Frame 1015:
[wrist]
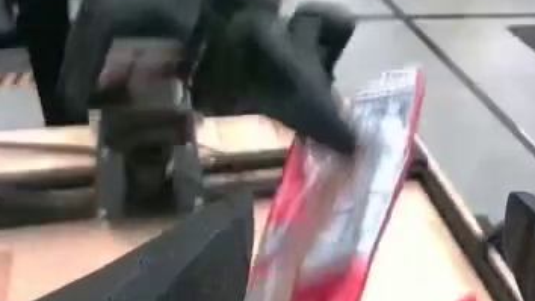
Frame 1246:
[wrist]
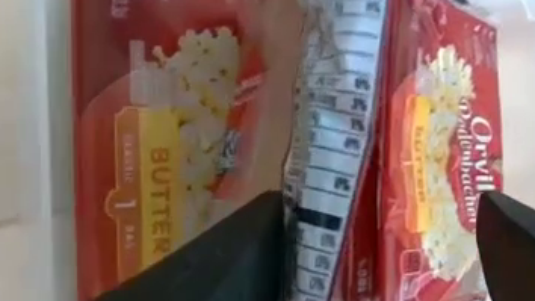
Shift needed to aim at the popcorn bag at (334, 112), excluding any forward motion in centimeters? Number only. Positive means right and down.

-1.0, -2.6

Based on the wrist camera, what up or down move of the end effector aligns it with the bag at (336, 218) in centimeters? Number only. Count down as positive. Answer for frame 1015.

4.2

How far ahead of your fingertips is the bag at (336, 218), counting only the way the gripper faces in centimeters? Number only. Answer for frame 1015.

6.9

